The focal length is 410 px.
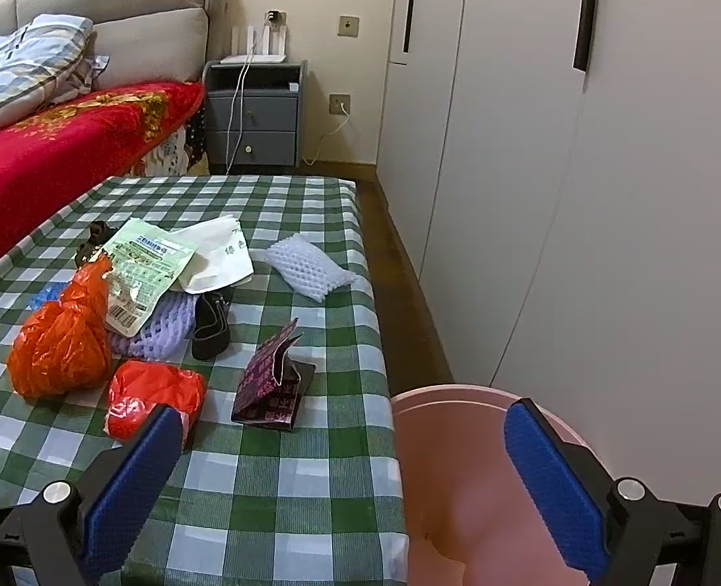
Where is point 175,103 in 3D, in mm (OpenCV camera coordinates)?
(-539, -563, 1015)

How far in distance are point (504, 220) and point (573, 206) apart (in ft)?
0.546

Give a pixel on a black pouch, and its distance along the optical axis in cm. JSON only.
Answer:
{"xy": [210, 326], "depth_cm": 31.9}

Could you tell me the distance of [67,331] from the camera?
0.243 metres

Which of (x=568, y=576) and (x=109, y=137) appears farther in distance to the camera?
(x=109, y=137)

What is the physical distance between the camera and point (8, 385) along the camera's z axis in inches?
9.72

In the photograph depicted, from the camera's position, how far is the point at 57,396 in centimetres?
25.4

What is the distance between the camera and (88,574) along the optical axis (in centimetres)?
4.3

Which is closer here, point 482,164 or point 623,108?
point 623,108

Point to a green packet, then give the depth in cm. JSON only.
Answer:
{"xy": [144, 267], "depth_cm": 35.3}

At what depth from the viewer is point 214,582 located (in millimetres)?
169

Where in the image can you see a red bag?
(151, 398)

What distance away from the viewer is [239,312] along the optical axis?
0.376 meters

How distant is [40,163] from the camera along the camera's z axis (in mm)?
467

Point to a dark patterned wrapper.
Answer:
(274, 386)

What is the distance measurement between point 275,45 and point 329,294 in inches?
56.26

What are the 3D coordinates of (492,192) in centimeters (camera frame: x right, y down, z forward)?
(19.8, -14.9, 57.0)

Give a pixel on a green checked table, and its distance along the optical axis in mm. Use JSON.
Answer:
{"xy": [277, 498], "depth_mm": 224}

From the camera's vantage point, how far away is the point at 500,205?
0.545m

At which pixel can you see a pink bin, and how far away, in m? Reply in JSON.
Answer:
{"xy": [480, 530], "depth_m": 0.414}

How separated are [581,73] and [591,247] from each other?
18.3 cm

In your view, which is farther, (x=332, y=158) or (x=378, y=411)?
(x=332, y=158)

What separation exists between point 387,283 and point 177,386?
0.837m
